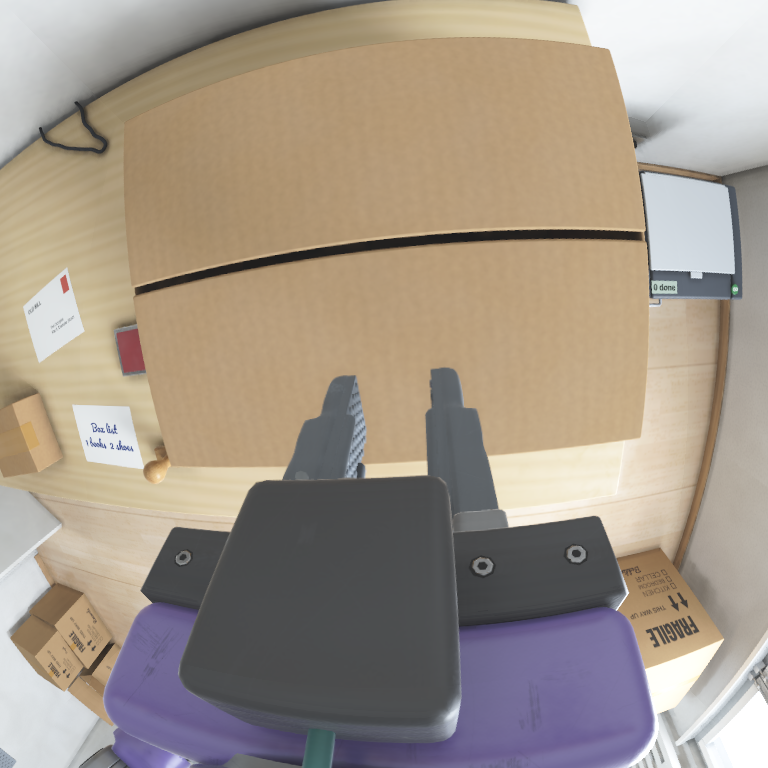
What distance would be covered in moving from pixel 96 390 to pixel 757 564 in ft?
6.642

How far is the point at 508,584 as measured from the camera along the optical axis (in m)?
0.058

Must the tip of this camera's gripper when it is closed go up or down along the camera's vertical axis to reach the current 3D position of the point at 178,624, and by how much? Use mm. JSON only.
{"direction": "down", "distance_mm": 37}

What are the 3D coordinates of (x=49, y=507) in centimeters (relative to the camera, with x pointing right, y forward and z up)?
(-218.8, 177.6, -80.8)

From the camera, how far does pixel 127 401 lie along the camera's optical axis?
49.4cm

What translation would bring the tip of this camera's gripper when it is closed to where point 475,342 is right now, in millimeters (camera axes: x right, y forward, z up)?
(49, 67, 32)

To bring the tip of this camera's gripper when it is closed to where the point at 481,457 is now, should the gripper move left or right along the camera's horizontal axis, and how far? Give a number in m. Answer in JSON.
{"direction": "right", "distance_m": 0.021}

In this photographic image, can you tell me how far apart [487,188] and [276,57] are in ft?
1.258

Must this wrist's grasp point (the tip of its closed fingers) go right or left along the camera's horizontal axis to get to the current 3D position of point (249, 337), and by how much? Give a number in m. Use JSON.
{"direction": "left", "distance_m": 0.091}

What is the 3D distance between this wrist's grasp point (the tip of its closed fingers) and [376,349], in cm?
8.0

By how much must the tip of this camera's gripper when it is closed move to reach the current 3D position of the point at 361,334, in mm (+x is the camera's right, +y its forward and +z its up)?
(-19, 72, 37)

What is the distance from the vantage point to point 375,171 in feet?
0.667

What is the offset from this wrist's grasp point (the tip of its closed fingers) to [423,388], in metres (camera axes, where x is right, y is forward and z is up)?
(0.019, 0.078, 0.004)

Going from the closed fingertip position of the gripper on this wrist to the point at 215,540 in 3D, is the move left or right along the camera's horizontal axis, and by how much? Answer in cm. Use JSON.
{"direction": "left", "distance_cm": 4.2}

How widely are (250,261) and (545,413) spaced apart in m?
0.358

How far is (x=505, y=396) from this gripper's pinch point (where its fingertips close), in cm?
10.2

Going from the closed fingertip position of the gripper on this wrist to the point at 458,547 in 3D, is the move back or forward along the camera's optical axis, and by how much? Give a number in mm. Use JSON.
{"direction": "back", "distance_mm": 91}

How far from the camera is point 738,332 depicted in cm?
104.6

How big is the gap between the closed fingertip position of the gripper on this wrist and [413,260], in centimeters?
9.8

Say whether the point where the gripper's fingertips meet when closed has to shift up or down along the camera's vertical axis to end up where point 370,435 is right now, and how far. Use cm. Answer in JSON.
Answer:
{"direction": "down", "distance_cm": 2.6}
